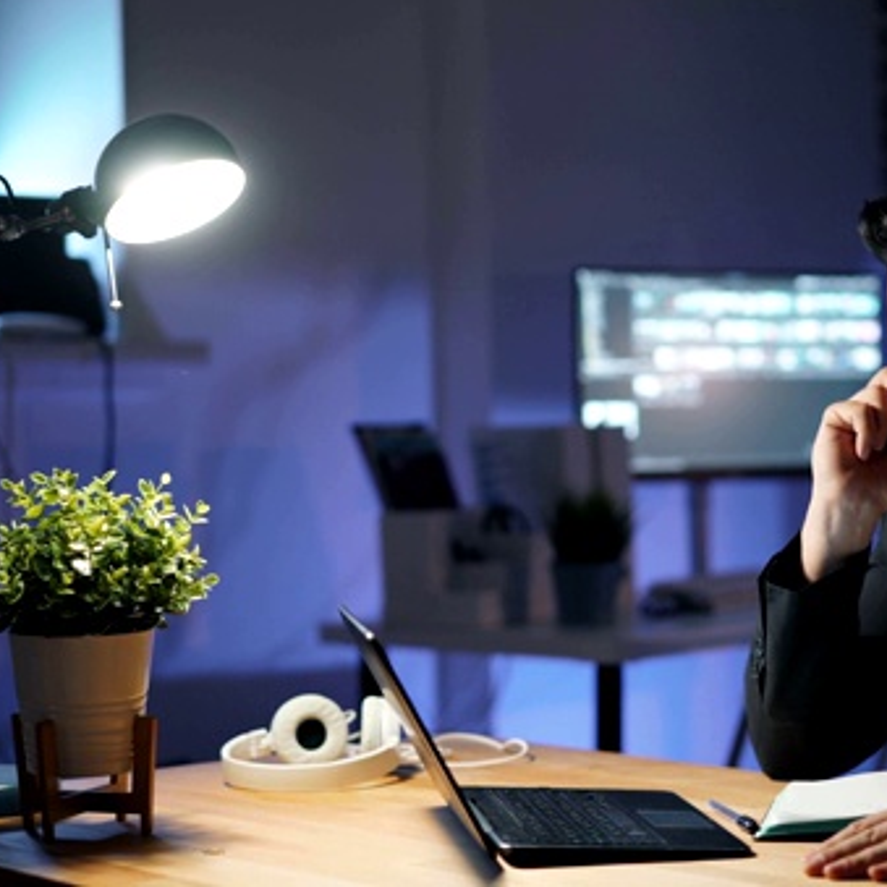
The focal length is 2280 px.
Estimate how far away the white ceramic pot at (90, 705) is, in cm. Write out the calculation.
Edge pixels: (83, 635), (83, 778)
Actual span ≈ 13.6 cm
Span in the image = 778 − 635 = 143 px
Depth = focal length × actual span / span in the image = 2280 × 13.6 / 143 = 216.8 cm
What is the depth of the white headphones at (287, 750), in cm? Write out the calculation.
Edge pixels: (222, 745), (402, 744)
Actual span ≈ 19.1 cm
Span in the image = √((402 − 222)² + (745 − 744)²) = 180 px
Depth = focal length × actual span / span in the image = 2280 × 19.1 / 180 = 241.9 cm
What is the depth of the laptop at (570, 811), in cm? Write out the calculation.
Edge pixels: (342, 622), (752, 851)
Actual span ≈ 41.8 cm
Span in the image = √((752 − 342)² + (851 − 622)²) = 470 px
Depth = focal length × actual span / span in the image = 2280 × 41.8 / 470 = 202.8 cm
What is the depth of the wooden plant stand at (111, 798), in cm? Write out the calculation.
Edge pixels: (16, 773), (155, 773)
Actual span ≈ 13.1 cm
Span in the image = 155 − 16 = 139 px
Depth = focal length × actual span / span in the image = 2280 × 13.1 / 139 = 214.9 cm
